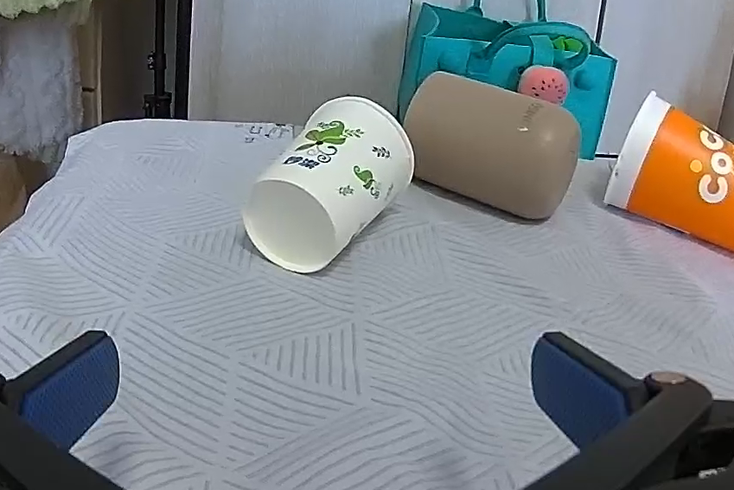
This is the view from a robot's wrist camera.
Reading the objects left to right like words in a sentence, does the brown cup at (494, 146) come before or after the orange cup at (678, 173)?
before
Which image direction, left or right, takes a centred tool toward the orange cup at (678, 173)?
right
